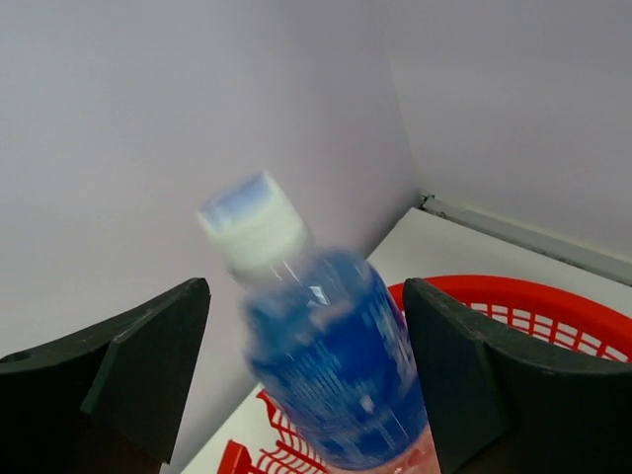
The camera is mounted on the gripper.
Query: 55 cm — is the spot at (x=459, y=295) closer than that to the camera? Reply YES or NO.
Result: YES.
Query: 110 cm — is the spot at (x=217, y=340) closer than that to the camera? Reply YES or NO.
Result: YES.
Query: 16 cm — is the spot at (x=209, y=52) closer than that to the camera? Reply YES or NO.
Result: NO.
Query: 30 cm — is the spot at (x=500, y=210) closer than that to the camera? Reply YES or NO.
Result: NO.
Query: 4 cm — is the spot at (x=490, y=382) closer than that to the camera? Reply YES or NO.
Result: NO.
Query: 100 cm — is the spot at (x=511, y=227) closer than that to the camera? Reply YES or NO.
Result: YES.
